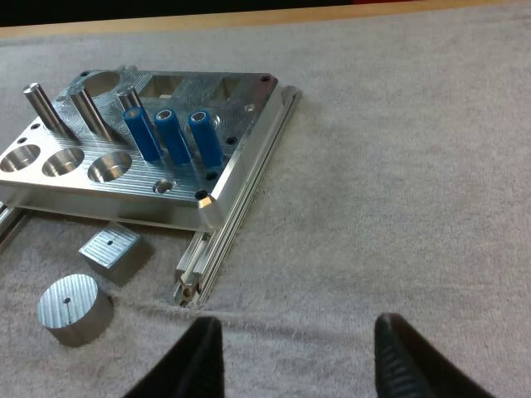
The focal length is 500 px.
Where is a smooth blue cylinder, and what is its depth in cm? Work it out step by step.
Position in the image: (200, 120)
Endpoints: (196, 112), (217, 165)
Apparent size = sqrt((217 - 196)^2 + (165 - 112)^2) = 57 px
Physical size: about 4.8 cm
Depth = focal length * physical size / apparent size = 500 * 4.8 / 57 = 42.1 cm
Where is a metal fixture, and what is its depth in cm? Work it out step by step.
Position in the image: (75, 310)
Endpoints: (51, 285), (99, 334)
Apparent size = sqrt((99 - 51)^2 + (334 - 285)^2) = 69 px
Physical size: about 5.6 cm
Depth = focal length * physical size / apparent size = 500 * 5.6 / 69 = 40.6 cm
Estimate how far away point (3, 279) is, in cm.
46.1
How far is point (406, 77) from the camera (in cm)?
56.0
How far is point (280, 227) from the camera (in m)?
0.443
